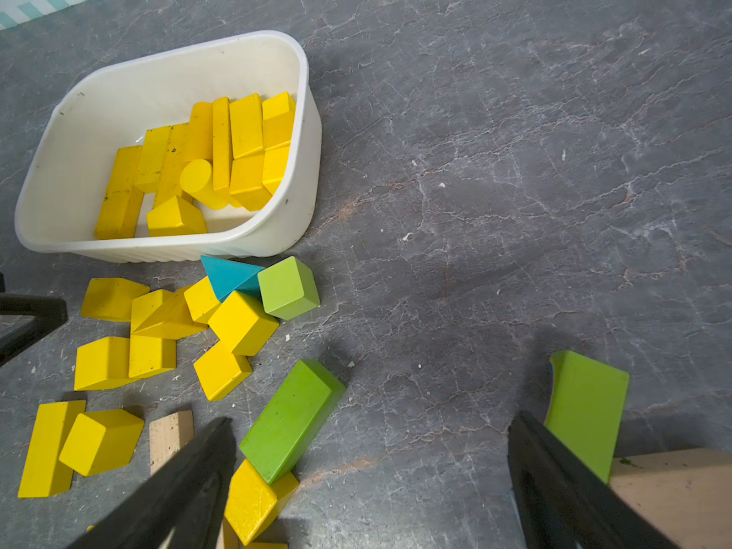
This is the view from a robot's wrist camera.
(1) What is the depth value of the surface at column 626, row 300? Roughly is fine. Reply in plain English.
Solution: The surface at column 626, row 300 sits about 19cm away.
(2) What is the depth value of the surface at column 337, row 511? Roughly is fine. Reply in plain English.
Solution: The surface at column 337, row 511 sits about 19cm away.
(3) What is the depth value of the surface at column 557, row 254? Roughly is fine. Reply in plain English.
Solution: The surface at column 557, row 254 sits about 20cm away.
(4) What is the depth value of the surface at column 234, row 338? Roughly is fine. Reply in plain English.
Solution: The surface at column 234, row 338 sits about 21cm away.
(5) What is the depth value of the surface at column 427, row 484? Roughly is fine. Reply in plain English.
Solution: The surface at column 427, row 484 sits about 19cm away.
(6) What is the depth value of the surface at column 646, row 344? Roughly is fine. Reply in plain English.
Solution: The surface at column 646, row 344 sits about 18cm away.
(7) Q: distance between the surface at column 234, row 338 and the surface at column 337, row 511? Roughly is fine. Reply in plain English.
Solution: I get 12cm.
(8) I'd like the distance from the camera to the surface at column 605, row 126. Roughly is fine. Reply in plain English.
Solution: Close to 22cm.
